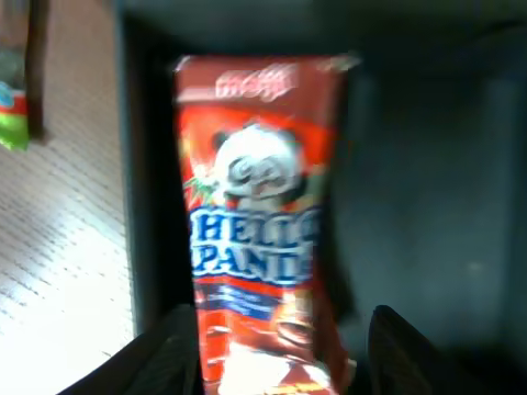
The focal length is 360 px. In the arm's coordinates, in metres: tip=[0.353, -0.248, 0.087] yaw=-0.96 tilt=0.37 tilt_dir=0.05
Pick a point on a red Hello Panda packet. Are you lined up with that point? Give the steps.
Red Hello Panda packet: pixel (261, 209)
Where the gripper would land: (257, 273)
Error right in the picture ≈ 0.001 m
Error up in the picture ≈ 0.025 m
Picture right, in the arm's axes = (cos(yaw), sin(yaw)) = (cos(-0.96), sin(-0.96)) = (0.574, -0.819)
Picture up, in the arm's axes = (-sin(yaw), cos(yaw)) = (0.819, 0.574)
Move = error right × picture right + error up × picture up = 0.001 × (0.574, -0.819) + 0.025 × (0.819, 0.574) = (0.021, 0.014) m
Target = tip + move = (0.353, -0.248) + (0.021, 0.014) = (0.374, -0.234) m
Length of the move = √(0.021² + 0.014²) = 0.025 m
Lined up (within 0.02 m)? 0.025 ≥ 0.02, so no
